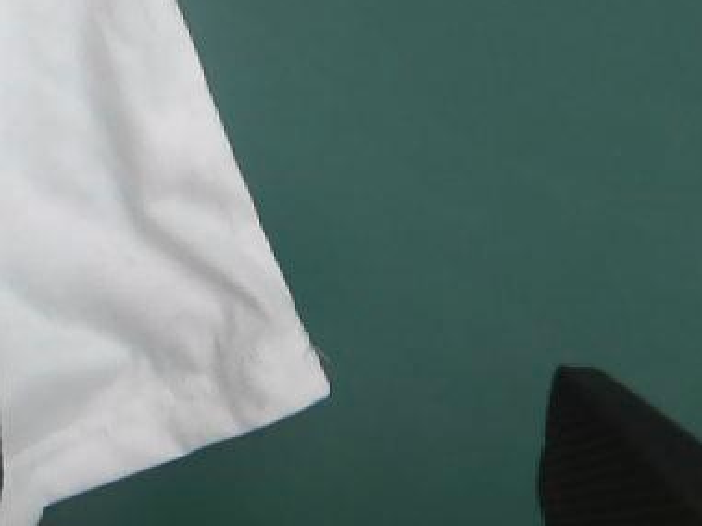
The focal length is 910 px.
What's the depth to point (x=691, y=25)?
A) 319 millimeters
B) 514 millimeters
A)
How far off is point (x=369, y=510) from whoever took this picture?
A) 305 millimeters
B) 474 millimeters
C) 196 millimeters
A)
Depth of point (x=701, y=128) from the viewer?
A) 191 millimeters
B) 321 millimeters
B)
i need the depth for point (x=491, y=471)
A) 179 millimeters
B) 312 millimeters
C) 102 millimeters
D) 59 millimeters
B)
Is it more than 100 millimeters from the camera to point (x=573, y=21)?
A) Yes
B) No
A)
